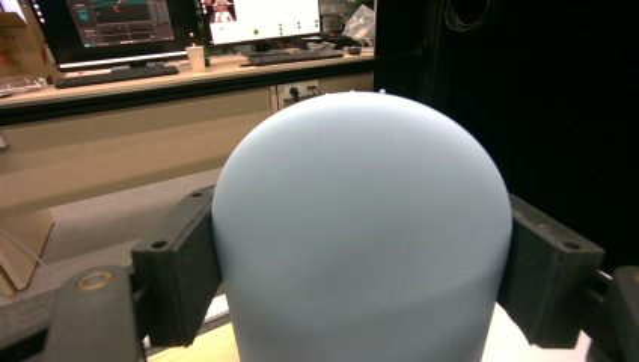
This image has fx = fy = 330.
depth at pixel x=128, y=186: 55.4 in.
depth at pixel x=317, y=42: 73.6 in.
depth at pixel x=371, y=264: 2.9 in.
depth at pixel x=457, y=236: 2.9 in.
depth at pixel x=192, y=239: 3.0 in.
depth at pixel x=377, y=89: 50.2 in.
